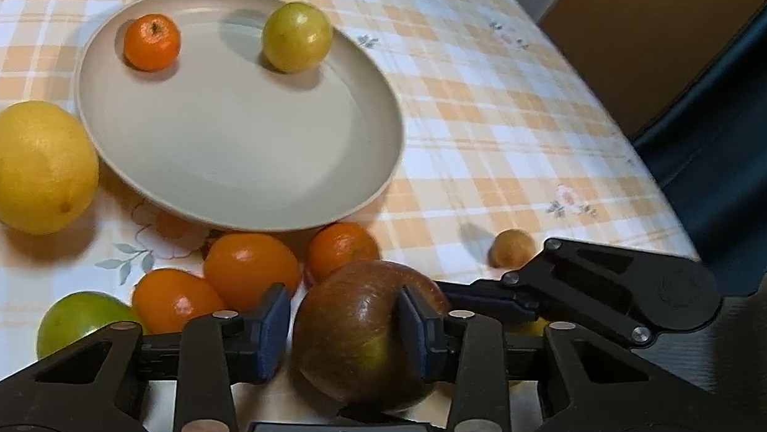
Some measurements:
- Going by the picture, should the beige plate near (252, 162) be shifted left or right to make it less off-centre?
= right
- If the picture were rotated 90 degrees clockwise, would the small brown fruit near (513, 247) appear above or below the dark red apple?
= below
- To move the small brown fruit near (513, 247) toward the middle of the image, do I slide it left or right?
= left
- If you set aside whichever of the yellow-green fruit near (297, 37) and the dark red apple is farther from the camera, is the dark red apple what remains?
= yes
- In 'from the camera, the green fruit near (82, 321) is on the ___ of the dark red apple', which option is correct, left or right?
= left
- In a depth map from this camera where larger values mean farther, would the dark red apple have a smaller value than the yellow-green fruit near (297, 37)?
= yes
